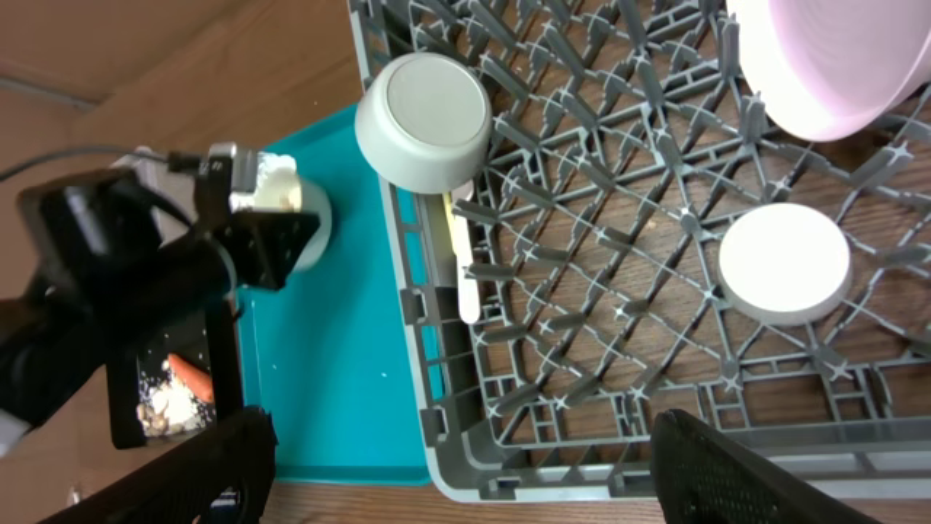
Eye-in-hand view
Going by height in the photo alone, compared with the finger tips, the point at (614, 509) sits lower.
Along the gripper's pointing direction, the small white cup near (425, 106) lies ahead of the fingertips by 31.4 cm.
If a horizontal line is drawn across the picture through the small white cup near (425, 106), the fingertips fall below it.
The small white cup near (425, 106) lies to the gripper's left.
